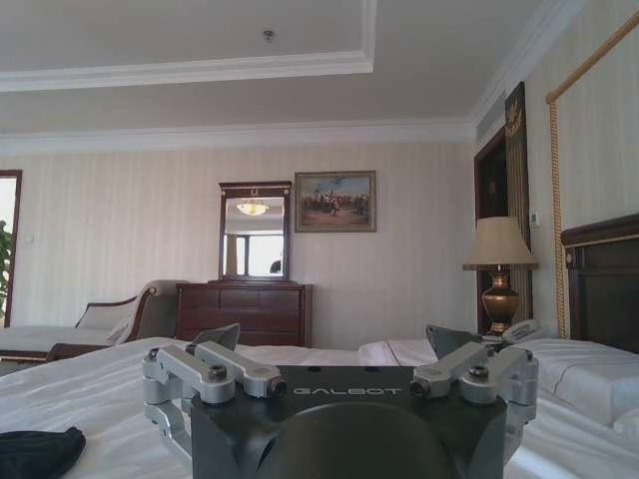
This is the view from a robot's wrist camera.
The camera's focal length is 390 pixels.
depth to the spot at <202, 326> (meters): 3.4
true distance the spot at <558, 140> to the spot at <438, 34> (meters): 1.0
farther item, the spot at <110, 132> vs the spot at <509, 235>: spot at <110, 132>
